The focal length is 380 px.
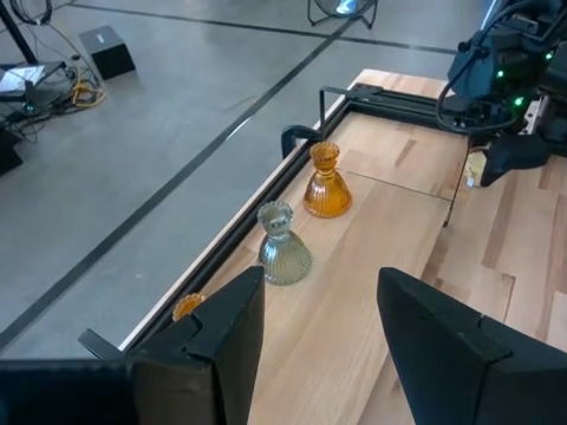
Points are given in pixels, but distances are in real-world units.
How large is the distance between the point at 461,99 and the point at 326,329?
1.152 ft

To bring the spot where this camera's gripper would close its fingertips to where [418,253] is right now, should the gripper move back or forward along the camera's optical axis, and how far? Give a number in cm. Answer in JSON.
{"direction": "forward", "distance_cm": 36.1}

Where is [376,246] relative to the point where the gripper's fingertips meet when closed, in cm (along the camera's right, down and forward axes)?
(10.7, 2.3, 37.6)

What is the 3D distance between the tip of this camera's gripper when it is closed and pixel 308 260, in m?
0.372

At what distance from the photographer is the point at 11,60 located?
311.5cm

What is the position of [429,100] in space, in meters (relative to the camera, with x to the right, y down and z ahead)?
(0.289, -0.221, 0.753)

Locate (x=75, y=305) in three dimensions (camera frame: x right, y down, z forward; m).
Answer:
(-0.859, 0.382, 1.570)

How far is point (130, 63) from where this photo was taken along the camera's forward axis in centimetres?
303.4

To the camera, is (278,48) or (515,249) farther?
(278,48)

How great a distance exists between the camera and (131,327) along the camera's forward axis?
1458 mm

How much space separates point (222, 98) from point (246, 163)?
2.491ft

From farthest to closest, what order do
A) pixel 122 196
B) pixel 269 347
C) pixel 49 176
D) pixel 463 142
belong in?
pixel 49 176, pixel 122 196, pixel 463 142, pixel 269 347

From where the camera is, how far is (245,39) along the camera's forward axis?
3.210m

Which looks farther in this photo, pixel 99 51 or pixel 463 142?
pixel 99 51

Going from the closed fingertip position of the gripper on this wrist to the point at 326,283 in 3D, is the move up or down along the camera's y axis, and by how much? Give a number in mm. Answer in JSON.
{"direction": "down", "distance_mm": 65}

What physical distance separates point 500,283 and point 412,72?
233.8cm

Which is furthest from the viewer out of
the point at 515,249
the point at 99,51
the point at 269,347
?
the point at 99,51

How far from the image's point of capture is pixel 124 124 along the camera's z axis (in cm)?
252.4

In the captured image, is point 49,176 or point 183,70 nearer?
point 49,176

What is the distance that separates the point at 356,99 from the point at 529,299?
49.4cm

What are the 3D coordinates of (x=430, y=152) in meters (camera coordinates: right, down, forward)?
(0.258, -0.105, 0.667)

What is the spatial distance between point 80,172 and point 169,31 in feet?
6.465

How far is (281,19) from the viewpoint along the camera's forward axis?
3.420m

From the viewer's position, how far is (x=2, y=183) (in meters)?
2.231

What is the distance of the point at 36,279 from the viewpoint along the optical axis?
169.7cm

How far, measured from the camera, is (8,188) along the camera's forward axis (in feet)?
7.183

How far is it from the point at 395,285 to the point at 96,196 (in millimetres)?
2214
